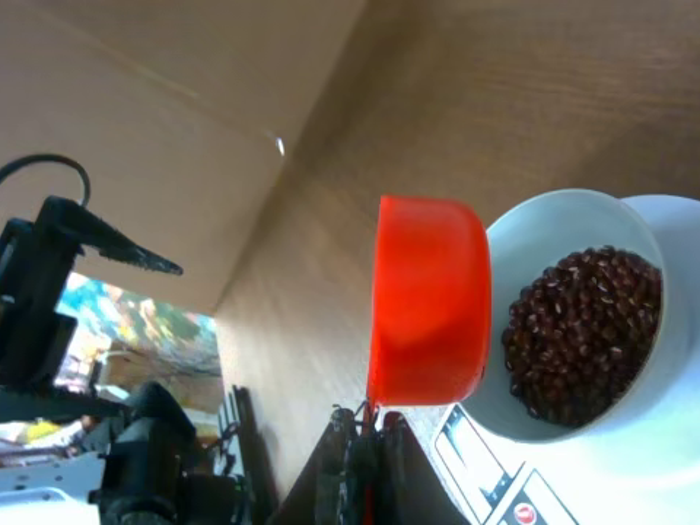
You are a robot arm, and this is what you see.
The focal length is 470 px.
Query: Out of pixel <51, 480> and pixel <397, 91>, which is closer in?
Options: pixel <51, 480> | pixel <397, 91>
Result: pixel <51, 480>
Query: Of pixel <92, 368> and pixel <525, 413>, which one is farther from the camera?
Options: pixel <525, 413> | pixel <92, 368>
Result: pixel <92, 368>
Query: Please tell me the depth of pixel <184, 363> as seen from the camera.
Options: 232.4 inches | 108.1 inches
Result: 108.1 inches
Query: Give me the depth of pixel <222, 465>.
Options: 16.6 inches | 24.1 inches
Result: 24.1 inches
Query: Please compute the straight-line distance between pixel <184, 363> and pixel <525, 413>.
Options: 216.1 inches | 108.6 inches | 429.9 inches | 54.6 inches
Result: 108.6 inches
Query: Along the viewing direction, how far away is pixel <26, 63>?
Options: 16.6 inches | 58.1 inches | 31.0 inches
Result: 31.0 inches
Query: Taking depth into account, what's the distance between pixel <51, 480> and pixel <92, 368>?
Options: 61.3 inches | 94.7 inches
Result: 94.7 inches
